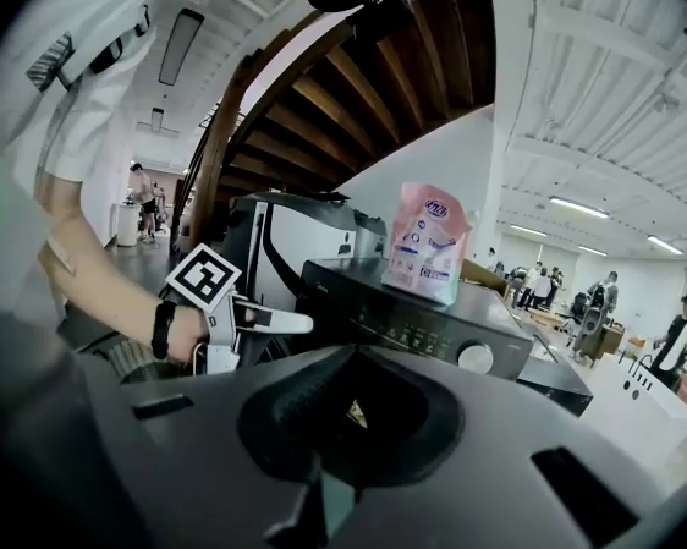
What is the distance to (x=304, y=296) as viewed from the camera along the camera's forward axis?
0.54m

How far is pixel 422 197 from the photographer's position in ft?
1.26

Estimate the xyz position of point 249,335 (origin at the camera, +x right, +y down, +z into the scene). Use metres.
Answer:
(-0.120, 0.079, 0.222)

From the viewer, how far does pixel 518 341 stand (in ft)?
0.81

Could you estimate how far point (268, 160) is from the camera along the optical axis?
4.895 feet

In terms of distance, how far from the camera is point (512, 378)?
0.25 metres

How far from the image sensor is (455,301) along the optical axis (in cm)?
40.4

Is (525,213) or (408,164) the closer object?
(408,164)

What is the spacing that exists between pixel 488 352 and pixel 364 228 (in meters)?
1.19

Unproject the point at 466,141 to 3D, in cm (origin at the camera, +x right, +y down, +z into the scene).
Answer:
(115.5, -125.3, 126.0)

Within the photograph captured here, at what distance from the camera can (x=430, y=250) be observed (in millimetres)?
366

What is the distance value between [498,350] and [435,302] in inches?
6.24

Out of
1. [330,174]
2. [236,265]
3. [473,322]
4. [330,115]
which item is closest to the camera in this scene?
[473,322]

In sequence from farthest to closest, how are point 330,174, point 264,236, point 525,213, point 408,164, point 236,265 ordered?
point 525,213
point 330,174
point 408,164
point 236,265
point 264,236

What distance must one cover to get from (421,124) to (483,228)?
3.815 feet

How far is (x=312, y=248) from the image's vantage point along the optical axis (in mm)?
804

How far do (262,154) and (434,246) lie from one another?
171.3 cm

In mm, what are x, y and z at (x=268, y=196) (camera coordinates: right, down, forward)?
(-371, -374, 820)

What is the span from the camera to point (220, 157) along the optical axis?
1192mm

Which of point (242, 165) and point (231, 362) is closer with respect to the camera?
point (231, 362)

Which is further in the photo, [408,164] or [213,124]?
[408,164]

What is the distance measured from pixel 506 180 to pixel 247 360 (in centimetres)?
413.8

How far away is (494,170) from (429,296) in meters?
1.92
